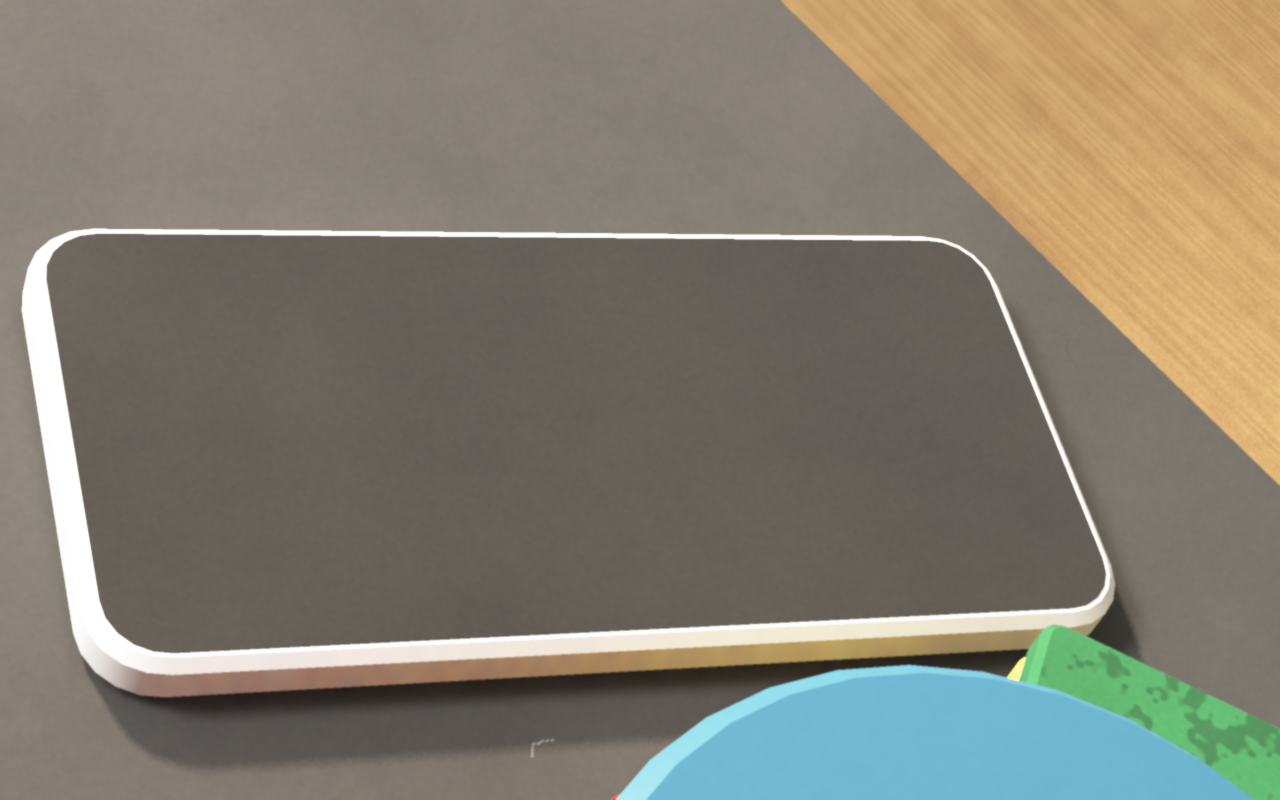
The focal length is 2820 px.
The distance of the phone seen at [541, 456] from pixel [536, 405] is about 0.8 centimetres.
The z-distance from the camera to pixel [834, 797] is 22.6 centimetres.
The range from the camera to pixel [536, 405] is 37.3 centimetres.
